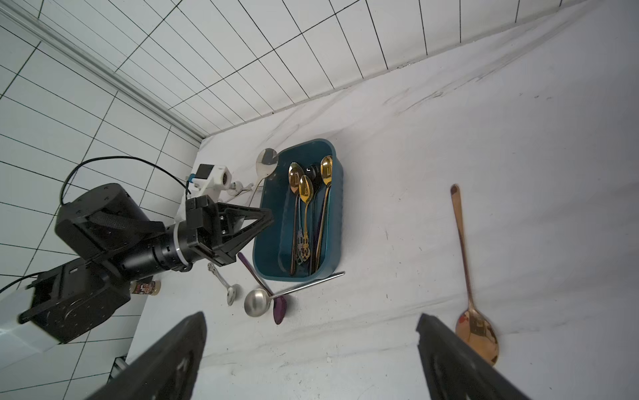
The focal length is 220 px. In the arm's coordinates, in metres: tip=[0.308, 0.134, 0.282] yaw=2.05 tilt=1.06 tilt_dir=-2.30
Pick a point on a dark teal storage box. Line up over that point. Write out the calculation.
Dark teal storage box: at (333, 214)
Spot straight below the gripper: (416, 329)
Offset right in the image ≈ -0.086 m
Offset up in the image ≈ 0.152 m
Image right, in the arm's axes = (cos(yaw), sin(yaw)) = (cos(2.05), sin(2.05)) = (-0.461, 0.887)
Image up, in the arm's axes = (-sin(yaw), cos(yaw)) = (-0.887, -0.461)
Move = offset right × image right + offset up × image up = -0.086 × (-0.461, 0.887) + 0.152 × (-0.887, -0.461) = (-0.095, -0.146) m
New position = tip + move = (0.308, 0.134) + (-0.095, -0.146) = (0.213, -0.012) m
Distance to move = √((-0.095)² + (-0.146)²) = 0.174 m
Lined up before the move (within 0.02 m)? 0.174 ≥ 0.02, so no
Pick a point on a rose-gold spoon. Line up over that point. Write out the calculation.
Rose-gold spoon: at (464, 263)
Spot straight below the gripper: (416, 329)
Offset right in the image ≈ 0.073 m
Offset up in the image ≈ 0.071 m
Image right, in the arm's axes = (cos(yaw), sin(yaw)) = (cos(2.05), sin(2.05)) = (-0.461, 0.887)
Image up, in the arm's axes = (-sin(yaw), cos(yaw)) = (-0.887, -0.461)
Move = offset right × image right + offset up × image up = 0.073 × (-0.461, 0.887) + 0.071 × (-0.887, -0.461) = (-0.097, 0.032) m
New position = tip + move = (0.308, 0.134) + (-0.097, 0.032) = (0.211, 0.166) m
Distance to move = √((-0.097)² + 0.032²) = 0.102 m
Lined up before the move (within 0.02 m)? 0.102 ≥ 0.02, so no
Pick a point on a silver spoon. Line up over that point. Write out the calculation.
Silver spoon: at (266, 162)
Spot straight below the gripper: (416, 329)
Offset right in the image ≈ -0.192 m
Offset up in the image ≈ 0.252 m
Image right, in the arm's axes = (cos(yaw), sin(yaw)) = (cos(2.05), sin(2.05)) = (-0.461, 0.887)
Image up, in the arm's axes = (-sin(yaw), cos(yaw)) = (-0.887, -0.461)
Move = offset right × image right + offset up × image up = -0.192 × (-0.461, 0.887) + 0.252 × (-0.887, -0.461) = (-0.135, -0.286) m
New position = tip + move = (0.308, 0.134) + (-0.135, -0.286) = (0.173, -0.152) m
Distance to move = √((-0.135)² + (-0.286)²) = 0.316 m
Lined up before the move (within 0.02 m)? 0.316 ≥ 0.02, so no
